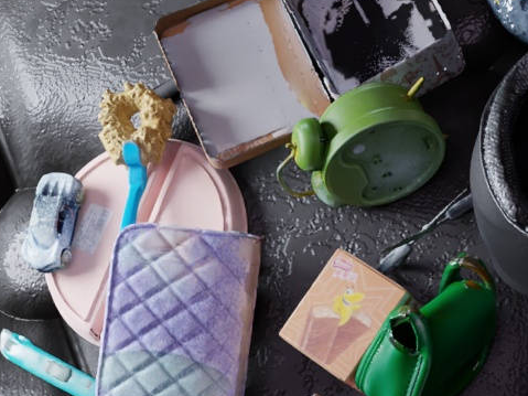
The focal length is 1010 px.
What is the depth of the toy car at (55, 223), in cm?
102.8
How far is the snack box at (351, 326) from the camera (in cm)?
90.2
